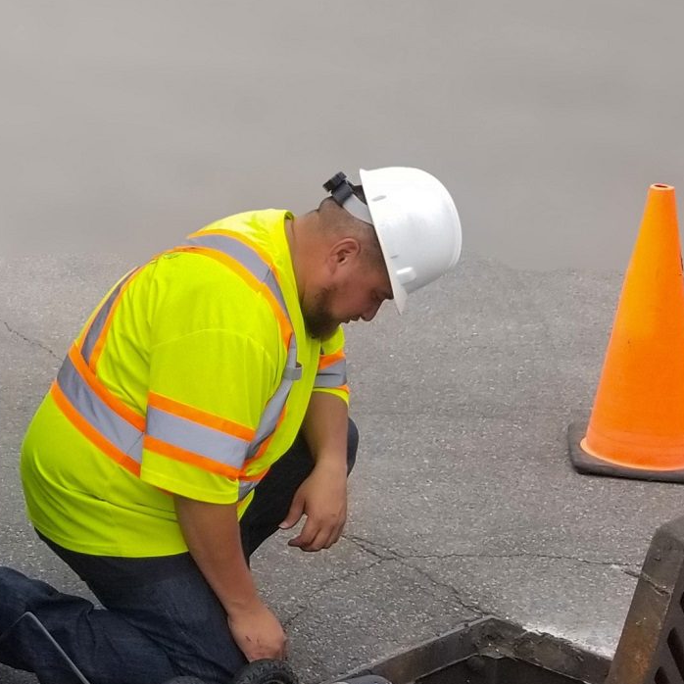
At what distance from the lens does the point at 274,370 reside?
22.0 feet

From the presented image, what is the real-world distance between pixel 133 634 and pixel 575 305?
7536 mm

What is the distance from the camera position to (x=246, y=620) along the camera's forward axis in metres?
7.06

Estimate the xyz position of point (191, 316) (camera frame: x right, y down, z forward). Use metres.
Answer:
(-0.33, -0.06, 6.54)

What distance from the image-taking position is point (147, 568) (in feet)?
23.0

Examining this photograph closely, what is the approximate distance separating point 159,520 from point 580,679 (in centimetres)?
168

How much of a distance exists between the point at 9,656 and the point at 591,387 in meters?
5.40

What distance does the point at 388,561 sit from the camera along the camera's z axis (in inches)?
361

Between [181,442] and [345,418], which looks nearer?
[181,442]

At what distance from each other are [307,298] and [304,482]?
0.87 meters

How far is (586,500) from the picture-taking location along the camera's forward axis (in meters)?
10.2

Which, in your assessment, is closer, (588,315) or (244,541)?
(244,541)

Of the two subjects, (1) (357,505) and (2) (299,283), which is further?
(1) (357,505)

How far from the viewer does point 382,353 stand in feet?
42.4

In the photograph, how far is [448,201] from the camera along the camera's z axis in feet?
23.3

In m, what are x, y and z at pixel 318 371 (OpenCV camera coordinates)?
(-0.06, 0.08, 7.84)

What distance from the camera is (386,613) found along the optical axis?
8.48 meters

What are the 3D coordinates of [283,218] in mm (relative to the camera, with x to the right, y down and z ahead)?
(-138, -294, 7124)

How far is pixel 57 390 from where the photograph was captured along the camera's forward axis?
719 cm

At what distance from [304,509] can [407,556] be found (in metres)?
1.68

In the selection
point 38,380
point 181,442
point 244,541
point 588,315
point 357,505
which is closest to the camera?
point 181,442

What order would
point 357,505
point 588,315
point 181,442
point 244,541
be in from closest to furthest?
point 181,442 → point 244,541 → point 357,505 → point 588,315

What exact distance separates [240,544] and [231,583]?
0.09 metres
